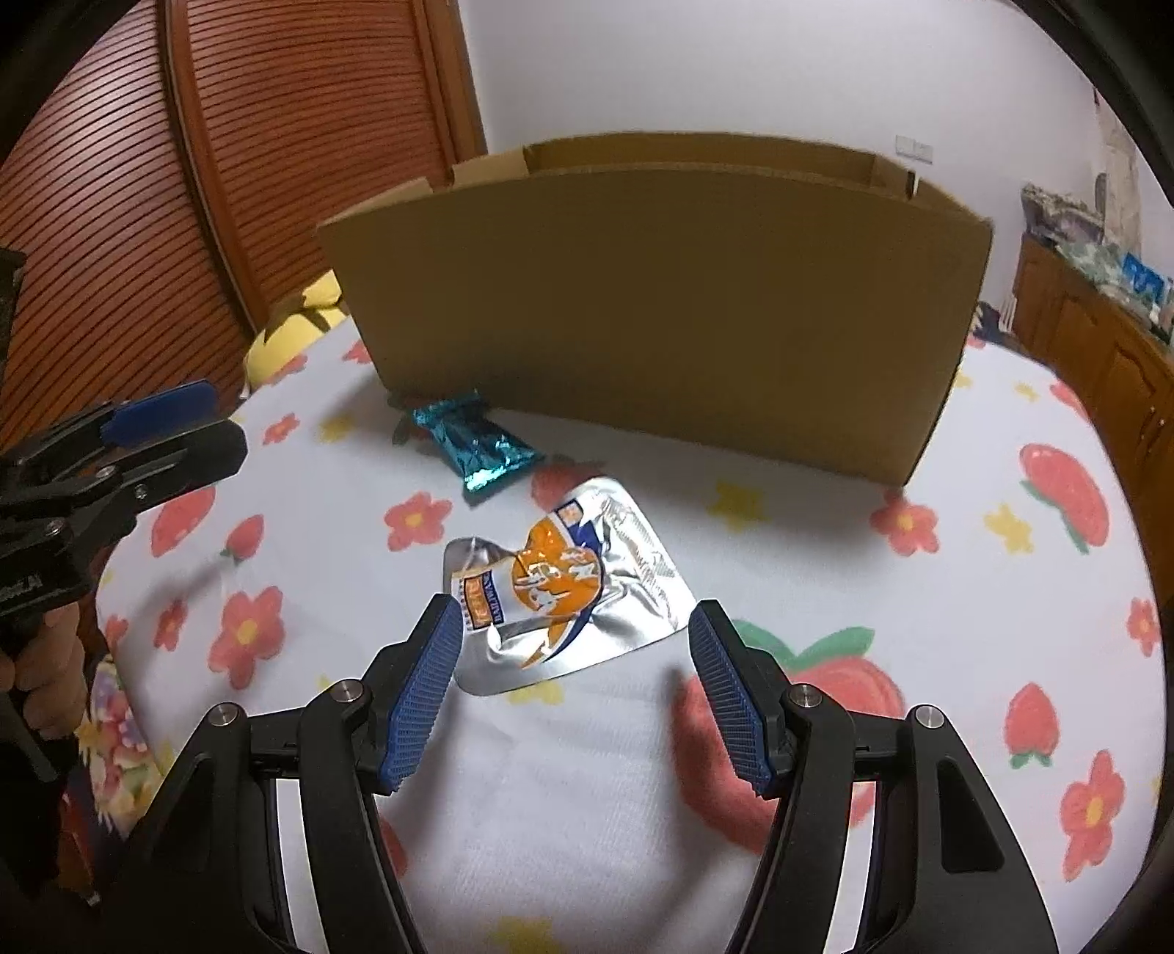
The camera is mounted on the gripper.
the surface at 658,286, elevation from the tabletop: 3.1 inches
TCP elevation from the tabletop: 0.9 inches
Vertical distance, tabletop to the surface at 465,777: 0.0 inches
